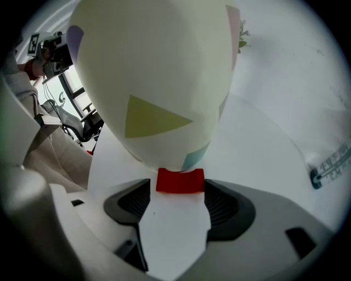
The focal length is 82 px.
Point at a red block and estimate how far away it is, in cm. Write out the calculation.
Pixel: (180, 181)
Edge pixels: (180, 172), (180, 194)
Size in pixels = 194 − 172 = 22 px
True size ≈ 2.9 cm
Depth = focal length × true size / size in pixels = 82 × 2.9 / 22 = 10.8 cm
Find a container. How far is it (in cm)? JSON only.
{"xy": [159, 82], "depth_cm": 3.5}
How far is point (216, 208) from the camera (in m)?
0.061
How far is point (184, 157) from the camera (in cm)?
9.5
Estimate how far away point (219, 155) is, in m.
0.157
